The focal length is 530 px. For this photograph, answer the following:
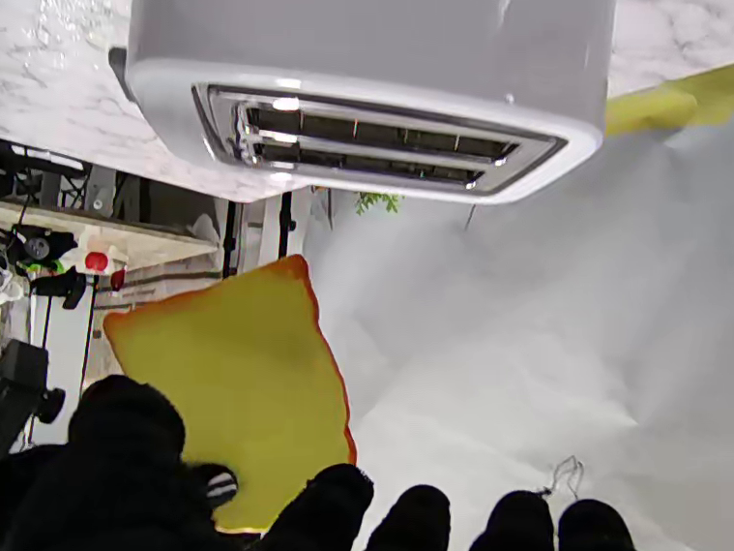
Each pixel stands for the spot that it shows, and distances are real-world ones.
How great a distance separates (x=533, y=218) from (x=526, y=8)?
652 mm

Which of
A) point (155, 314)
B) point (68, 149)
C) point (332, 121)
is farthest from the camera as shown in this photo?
point (68, 149)

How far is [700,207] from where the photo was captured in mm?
745

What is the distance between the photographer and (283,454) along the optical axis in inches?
10.71

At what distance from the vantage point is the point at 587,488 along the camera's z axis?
76.8 centimetres

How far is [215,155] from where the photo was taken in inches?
11.83

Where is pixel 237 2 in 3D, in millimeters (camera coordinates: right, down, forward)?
(-50, -104, 205)

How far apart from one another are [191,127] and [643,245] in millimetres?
702

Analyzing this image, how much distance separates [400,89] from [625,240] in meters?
0.672

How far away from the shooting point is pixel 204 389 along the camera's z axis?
0.268 metres

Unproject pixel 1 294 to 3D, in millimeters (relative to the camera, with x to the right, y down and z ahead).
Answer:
(-1190, 64, 1707)

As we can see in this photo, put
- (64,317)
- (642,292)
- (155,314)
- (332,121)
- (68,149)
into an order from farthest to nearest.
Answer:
(64,317) > (68,149) > (642,292) > (155,314) > (332,121)

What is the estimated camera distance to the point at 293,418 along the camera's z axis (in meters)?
0.271

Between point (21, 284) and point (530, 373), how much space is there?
1607 mm

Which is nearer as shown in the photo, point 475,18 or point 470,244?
point 475,18

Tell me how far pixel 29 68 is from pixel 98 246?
4.452ft

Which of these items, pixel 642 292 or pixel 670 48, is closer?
pixel 670 48

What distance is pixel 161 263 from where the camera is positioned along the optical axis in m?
2.068

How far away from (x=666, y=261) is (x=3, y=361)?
0.792 m

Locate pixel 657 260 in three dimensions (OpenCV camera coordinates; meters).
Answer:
(0.417, -0.020, 0.760)

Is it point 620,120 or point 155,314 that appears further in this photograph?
point 620,120

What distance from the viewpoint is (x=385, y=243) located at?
994mm

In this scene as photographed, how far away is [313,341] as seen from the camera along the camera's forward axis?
27.1 centimetres
